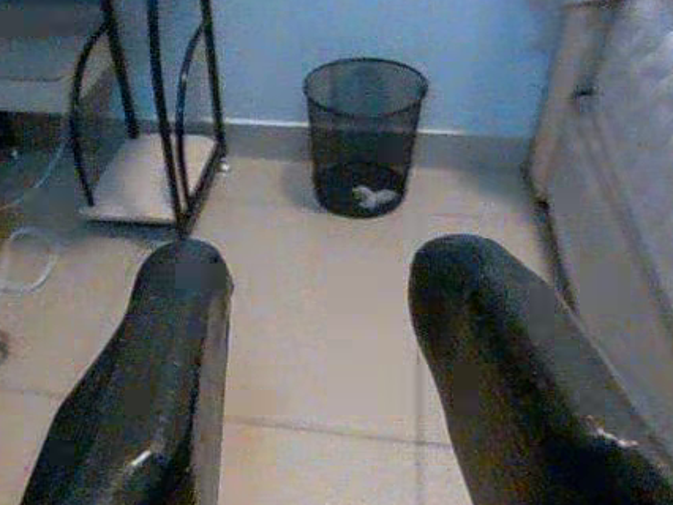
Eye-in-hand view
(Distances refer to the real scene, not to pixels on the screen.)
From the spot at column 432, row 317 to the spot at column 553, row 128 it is 1255mm.
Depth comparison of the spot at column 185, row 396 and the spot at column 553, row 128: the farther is the spot at column 553, row 128.
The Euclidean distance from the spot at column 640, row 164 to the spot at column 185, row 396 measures 993mm.
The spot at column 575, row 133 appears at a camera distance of 1182mm.
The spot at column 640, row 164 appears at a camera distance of 941mm.
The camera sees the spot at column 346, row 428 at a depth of 920mm.
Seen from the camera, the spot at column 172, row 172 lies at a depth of 1117mm.
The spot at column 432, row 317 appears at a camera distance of 98mm.
